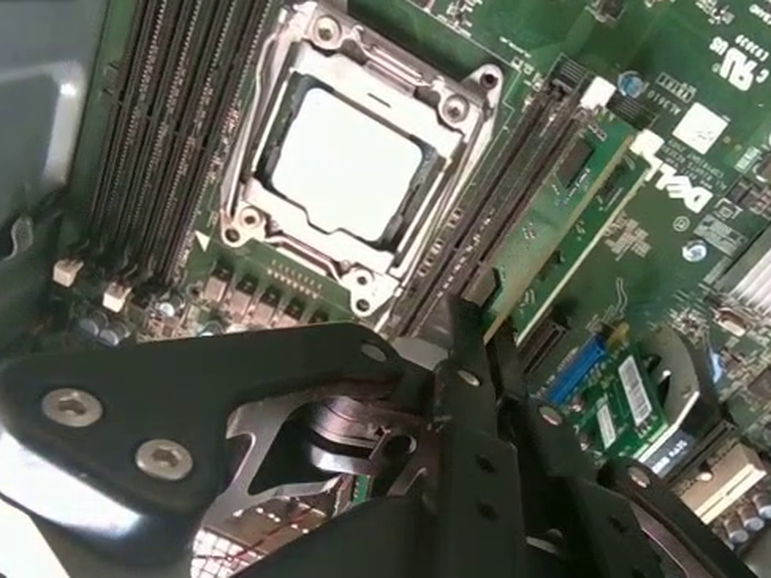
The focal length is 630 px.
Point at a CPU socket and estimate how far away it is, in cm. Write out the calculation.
Position in the image: (357, 152)
Opposite edges: (312, 267), (394, 44)
Apparent span = sqrt((394 - 312)^2 + (267 - 44)^2) = 238 px
Real span: about 8.2 cm
Distance = focal length * real span / apparent span = 630 * 8.2 / 238 = 21.7 cm
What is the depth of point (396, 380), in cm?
12.6
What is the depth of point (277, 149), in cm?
21.6
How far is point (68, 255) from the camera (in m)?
0.238
